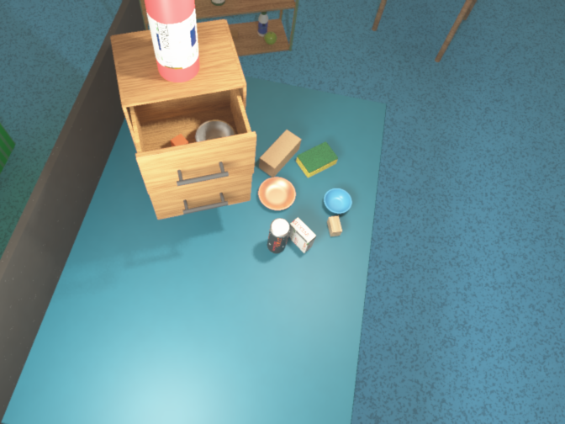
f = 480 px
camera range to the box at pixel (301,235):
1.3 m
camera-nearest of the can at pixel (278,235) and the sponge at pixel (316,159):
The can
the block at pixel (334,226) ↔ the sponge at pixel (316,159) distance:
0.2 m
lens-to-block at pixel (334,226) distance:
1.4 m
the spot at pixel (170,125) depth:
1.1 m
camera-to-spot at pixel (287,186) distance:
1.4 m
